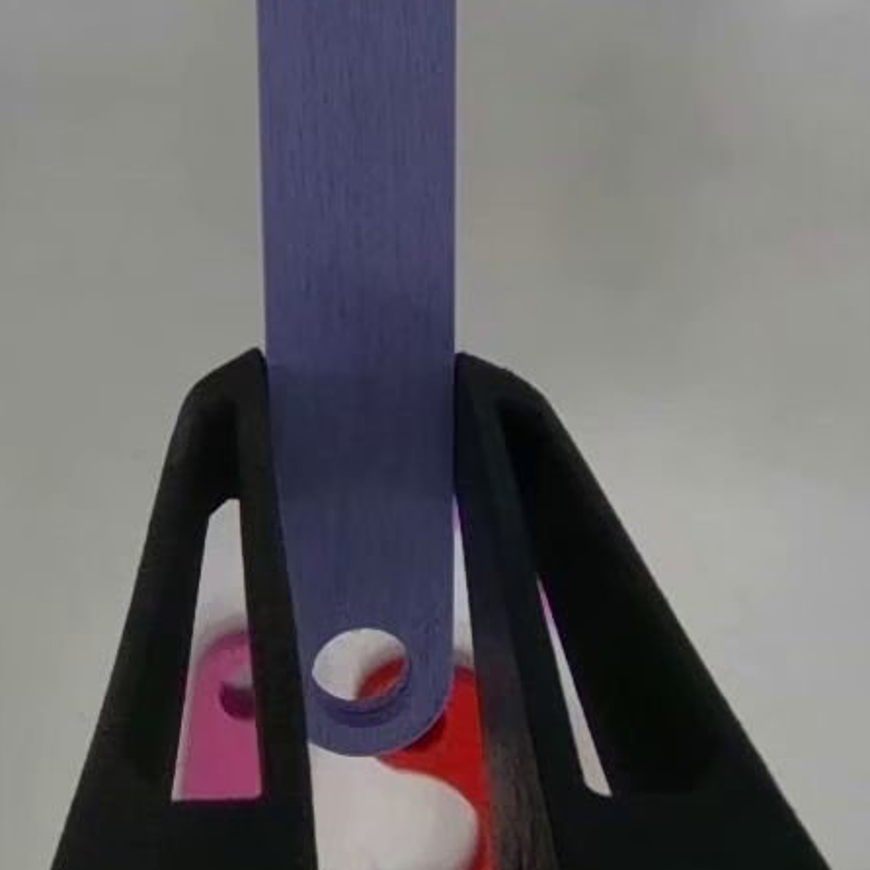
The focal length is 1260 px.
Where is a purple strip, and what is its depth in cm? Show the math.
Pixel: (352, 26)
Endpoints: (266, 283), (453, 283)
Size in the image = 453 - 266 = 187 px
Actual size ≈ 1.8 cm
Distance = focal length * actual size / size in the image = 1260 * 1.8 / 187 = 12.1 cm
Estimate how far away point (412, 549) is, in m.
0.127
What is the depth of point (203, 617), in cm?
20.6
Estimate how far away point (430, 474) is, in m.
0.125
